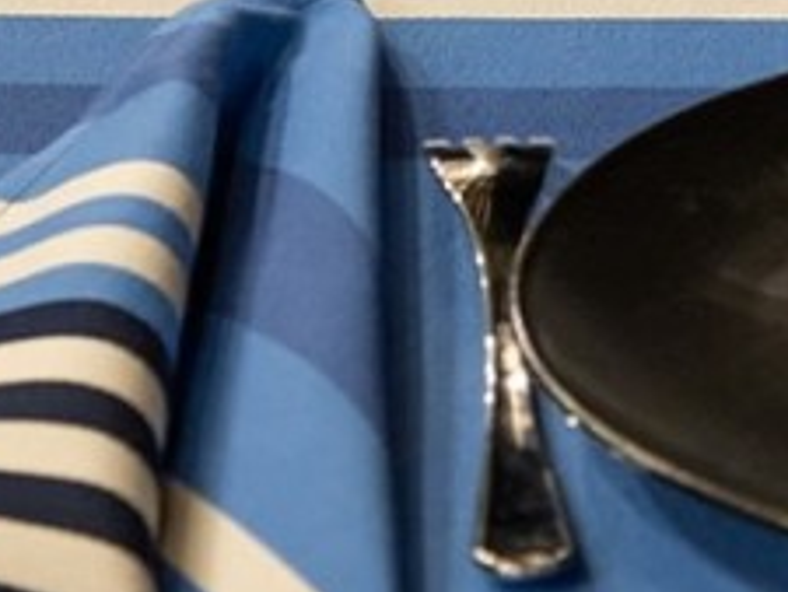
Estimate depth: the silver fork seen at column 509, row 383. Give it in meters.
1.30 metres
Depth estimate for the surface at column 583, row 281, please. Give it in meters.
1.30 metres
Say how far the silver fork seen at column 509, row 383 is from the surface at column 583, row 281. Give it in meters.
0.03 metres
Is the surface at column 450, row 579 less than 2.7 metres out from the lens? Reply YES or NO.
YES
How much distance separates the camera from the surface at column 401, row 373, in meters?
1.32 metres
